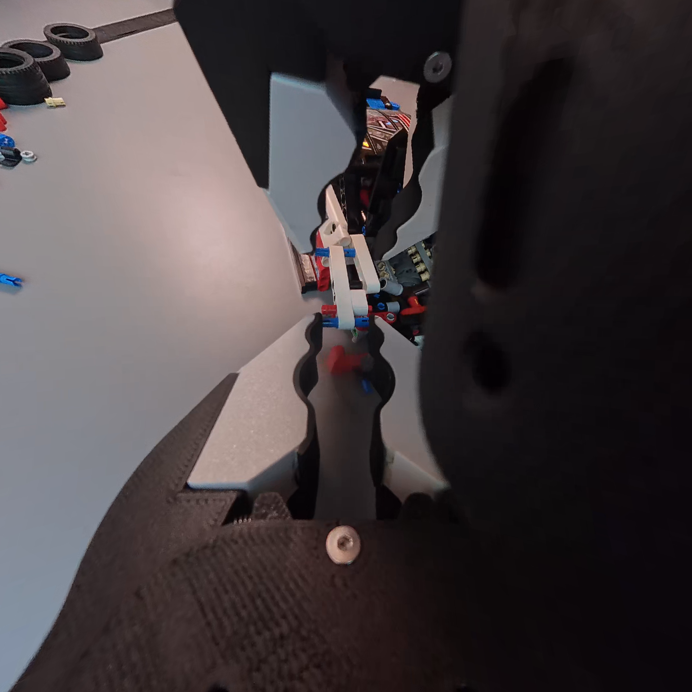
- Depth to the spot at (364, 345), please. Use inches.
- Looks like 7.5 inches.
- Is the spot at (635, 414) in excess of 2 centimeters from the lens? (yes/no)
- yes
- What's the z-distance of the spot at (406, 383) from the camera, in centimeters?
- Around 9.2 centimeters.
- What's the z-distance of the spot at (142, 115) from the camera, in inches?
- 10.4 inches from the camera.
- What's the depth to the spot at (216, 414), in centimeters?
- About 8.0 centimeters.
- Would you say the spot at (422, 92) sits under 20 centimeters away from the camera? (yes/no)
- yes
